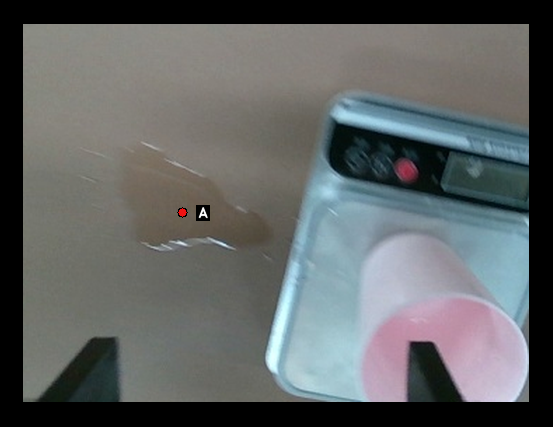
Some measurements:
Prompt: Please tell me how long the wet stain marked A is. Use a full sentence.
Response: The actual length of the wet stain marked A is close to 88 millimetres.

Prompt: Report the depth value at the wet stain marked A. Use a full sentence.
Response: The wet stain marked A has a depth from the camera of 352 millimetres.

